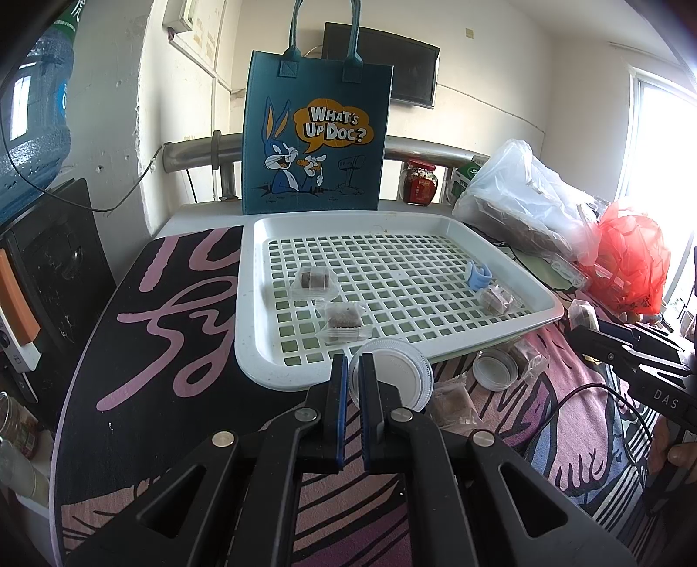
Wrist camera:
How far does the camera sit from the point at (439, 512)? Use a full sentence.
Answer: The distance from the camera to the point at (439, 512) is 0.038 metres.
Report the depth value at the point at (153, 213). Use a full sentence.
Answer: The point at (153, 213) is at a depth of 0.365 metres.
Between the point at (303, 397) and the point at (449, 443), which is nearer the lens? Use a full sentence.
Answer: In the comparison between the point at (449, 443) and the point at (303, 397), the closer to the camera is the point at (449, 443).
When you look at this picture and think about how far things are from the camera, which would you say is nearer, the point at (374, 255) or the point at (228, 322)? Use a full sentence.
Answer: When the point at (374, 255) and the point at (228, 322) are compared by distance to the camera, the closer is the point at (228, 322).
